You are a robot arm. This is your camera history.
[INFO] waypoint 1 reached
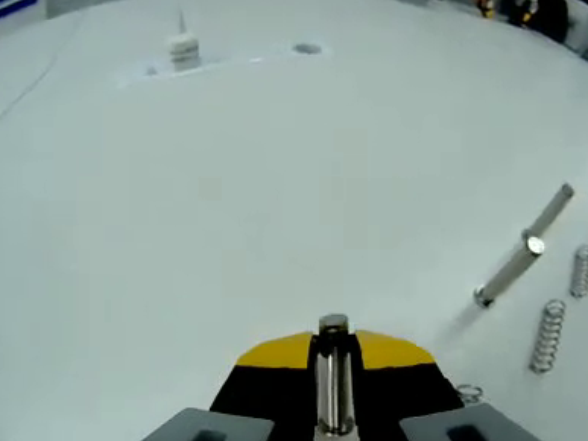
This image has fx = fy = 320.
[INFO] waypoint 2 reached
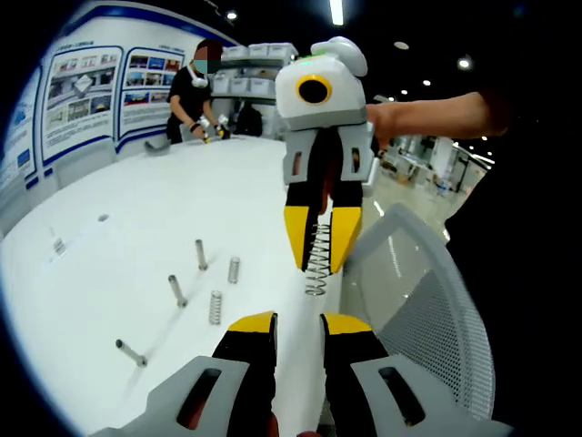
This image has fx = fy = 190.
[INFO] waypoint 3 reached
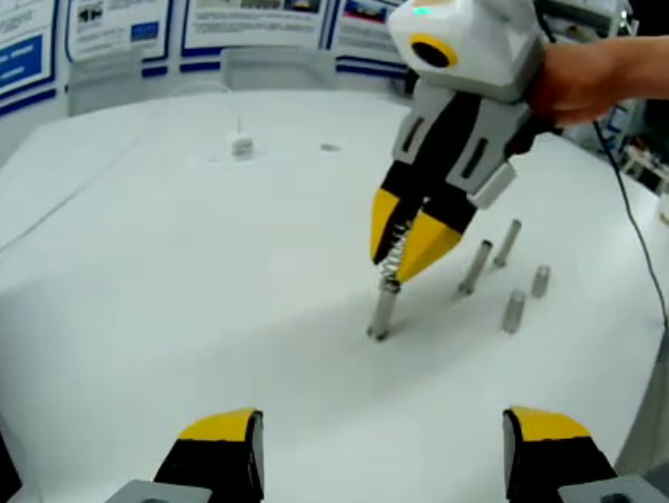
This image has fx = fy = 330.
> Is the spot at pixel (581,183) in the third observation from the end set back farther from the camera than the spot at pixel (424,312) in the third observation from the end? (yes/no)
yes
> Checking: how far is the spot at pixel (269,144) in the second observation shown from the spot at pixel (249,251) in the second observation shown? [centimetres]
~132.1 centimeters
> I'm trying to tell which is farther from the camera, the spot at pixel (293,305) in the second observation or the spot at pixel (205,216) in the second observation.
the spot at pixel (205,216) in the second observation
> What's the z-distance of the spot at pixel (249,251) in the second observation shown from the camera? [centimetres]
~36.2 centimeters
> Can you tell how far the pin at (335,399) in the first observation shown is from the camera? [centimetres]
~11.8 centimeters
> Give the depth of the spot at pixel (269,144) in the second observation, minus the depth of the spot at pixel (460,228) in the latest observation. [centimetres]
129.5 centimeters
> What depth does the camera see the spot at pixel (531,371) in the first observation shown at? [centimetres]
~14.2 centimeters
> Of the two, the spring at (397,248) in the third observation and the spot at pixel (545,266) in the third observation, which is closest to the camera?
the spring at (397,248) in the third observation
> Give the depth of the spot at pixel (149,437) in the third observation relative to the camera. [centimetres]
~16.2 centimeters
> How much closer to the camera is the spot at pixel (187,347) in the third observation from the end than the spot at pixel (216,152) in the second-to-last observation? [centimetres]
85.0 centimeters
